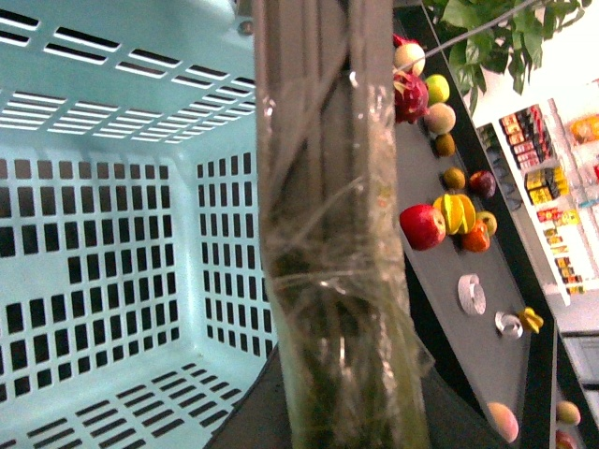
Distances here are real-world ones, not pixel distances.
Question: Can you measure point (480,228) to point (40,404)?
Answer: Around 99.6 centimetres.

Question: Can you measure point (80,286) to point (113,174)?
Answer: Around 9.7 centimetres.

Question: Can you measure point (253,338) to point (155,276)?
Answer: Around 10.8 centimetres.

Question: When you look at this picture and think about how far things are from the camera, which would you say is nearer, point (80,286) or point (480,228)?
Answer: Point (80,286).

Question: Find which of point (155,276) and point (40,404) lies farther from the camera.
Answer: Point (155,276).

